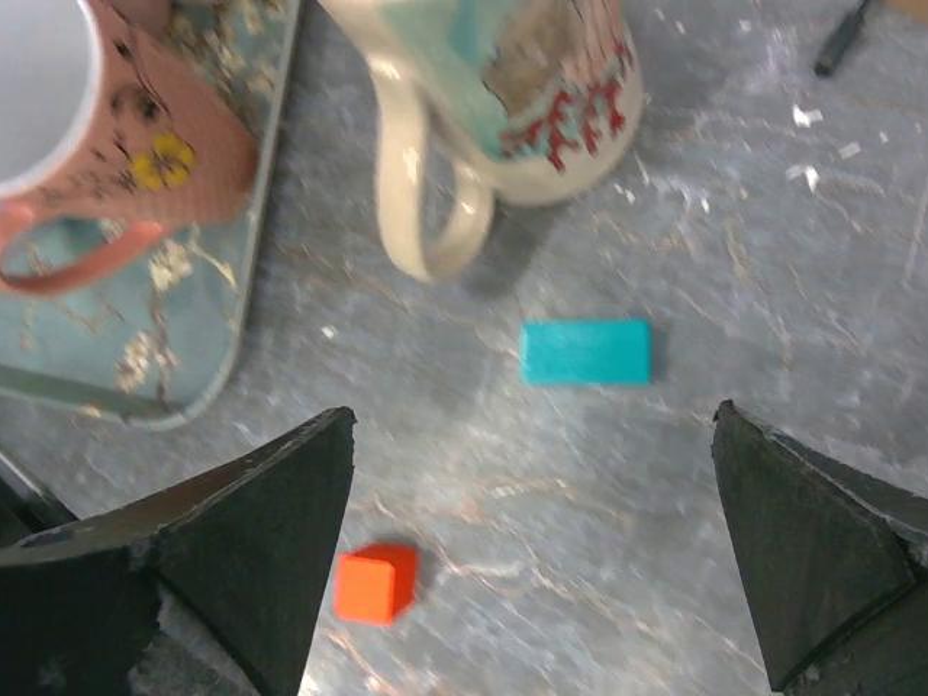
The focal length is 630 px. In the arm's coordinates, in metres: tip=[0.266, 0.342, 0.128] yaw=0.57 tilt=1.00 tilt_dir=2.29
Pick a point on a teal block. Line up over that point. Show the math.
Teal block: pixel (574, 351)
Where the gripper would land: (598, 415)
Error right in the image ≈ -0.005 m
Error up in the image ≈ 0.025 m
Image right, in the arm's axes = (cos(yaw), sin(yaw)) = (cos(0.57), sin(0.57)) = (0.842, 0.540)
Image up, in the arm's axes = (-sin(yaw), cos(yaw)) = (-0.540, 0.842)
Move = error right * image right + error up * image up = -0.005 * (0.842, 0.540) + 0.025 * (-0.540, 0.842) = (-0.018, 0.018) m
Target = tip + move = (0.266, 0.342) + (-0.018, 0.018) = (0.248, 0.360) m
Length of the move = sqrt((-0.018)^2 + 0.018^2) = 0.025 m
Lined up to begin with (within 0.02 m)? 0.025 >= 0.02, so no
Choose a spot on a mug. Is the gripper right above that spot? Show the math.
Mug: pixel (518, 68)
Where the gripper would land: (598, 415)
Error right in the image ≈ -0.008 m
Error up in the image ≈ 0.098 m
Image right, in the arm's axes = (cos(yaw), sin(yaw)) = (cos(0.57), sin(0.57)) = (0.842, 0.540)
Image up, in the arm's axes = (-sin(yaw), cos(yaw)) = (-0.540, 0.842)
Move = error right * image right + error up * image up = -0.008 * (0.842, 0.540) + 0.098 * (-0.540, 0.842) = (-0.060, 0.078) m
Target = tip + move = (0.266, 0.342) + (-0.060, 0.078) = (0.206, 0.420) m
Length of the move = sqrt((-0.060)^2 + 0.078^2) = 0.098 m
Lined up (within 0.02 m)? 0.098 >= 0.02, so no
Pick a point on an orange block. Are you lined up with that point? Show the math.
Orange block: pixel (373, 595)
Where the gripper would land: (598, 415)
Error right in the image ≈ -0.091 m
Error up in the image ≈ -0.073 m
Image right, in the arm's axes = (cos(yaw), sin(yaw)) = (cos(0.57), sin(0.57)) = (0.842, 0.540)
Image up, in the arm's axes = (-sin(yaw), cos(yaw)) = (-0.540, 0.842)
Move = error right * image right + error up * image up = -0.091 * (0.842, 0.540) + (-0.073) * (-0.540, 0.842) = (-0.037, -0.111) m
Target = tip + move = (0.266, 0.342) + (-0.037, -0.111) = (0.229, 0.231) m
Length of the move = sqrt((-0.037)^2 + (-0.111)^2) = 0.117 m
Lined up (within 0.02 m)? 0.117 >= 0.02, so no
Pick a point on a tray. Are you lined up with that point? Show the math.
Tray: pixel (118, 348)
Where the gripper would land: (598, 415)
Error right in the image ≈ -0.246 m
Error up in the image ≈ 0.034 m
Image right, in the arm's axes = (cos(yaw), sin(yaw)) = (cos(0.57), sin(0.57)) = (0.842, 0.540)
Image up, in the arm's axes = (-sin(yaw), cos(yaw)) = (-0.540, 0.842)
Move = error right * image right + error up * image up = -0.246 * (0.842, 0.540) + 0.034 * (-0.540, 0.842) = (-0.225, -0.104) m
Target = tip + move = (0.266, 0.342) + (-0.225, -0.104) = (0.041, 0.238) m
Length of the move = sqrt((-0.225)^2 + (-0.104)^2) = 0.248 m
Lined up (within 0.02 m)? 0.248 >= 0.02, so no
